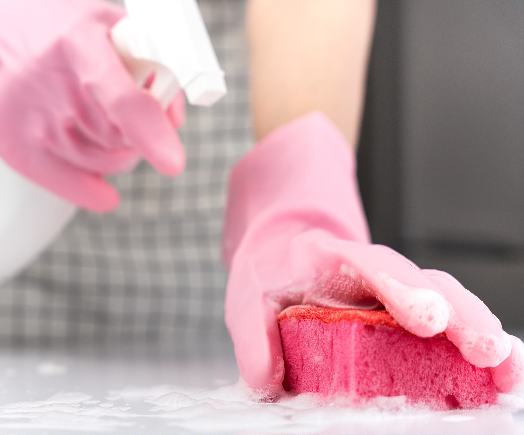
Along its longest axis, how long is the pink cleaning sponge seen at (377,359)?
10.5 cm.

